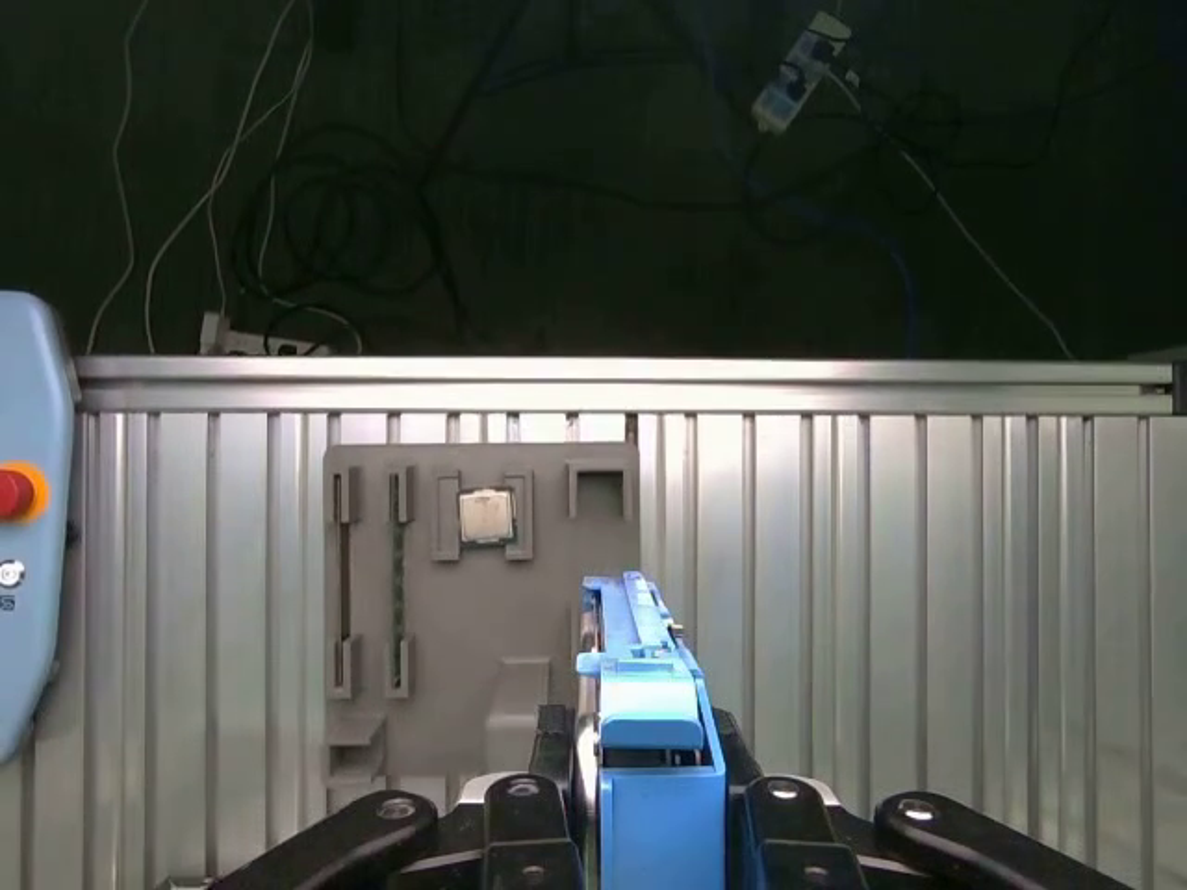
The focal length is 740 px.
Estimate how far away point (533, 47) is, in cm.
131.2
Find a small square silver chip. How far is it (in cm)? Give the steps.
Pixel: (485, 508)
Edges: (460, 516), (514, 516)
Span in pixels = 514 - 460 = 54 px
True span ≈ 3.4 cm
Distance = focal length × true span / span in pixels = 740 × 3.4 / 54 = 46.6 cm
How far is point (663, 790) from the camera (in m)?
0.12
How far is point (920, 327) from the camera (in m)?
1.35
